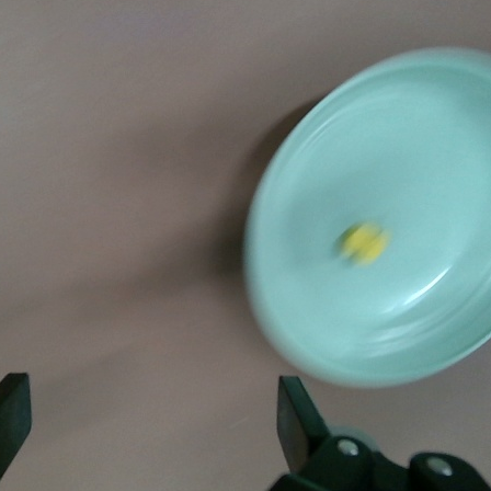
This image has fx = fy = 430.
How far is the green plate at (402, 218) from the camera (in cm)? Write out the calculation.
Actual span ≈ 20.3 cm
Edge pixels: (388, 59), (388, 386)
Apparent span = 386 - 59 = 327 px
Depth = focal length × actual span / apparent span = 430 × 20.3 / 327 = 26.7 cm
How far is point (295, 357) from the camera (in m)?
0.266
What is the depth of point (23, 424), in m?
0.144
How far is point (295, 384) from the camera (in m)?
0.138
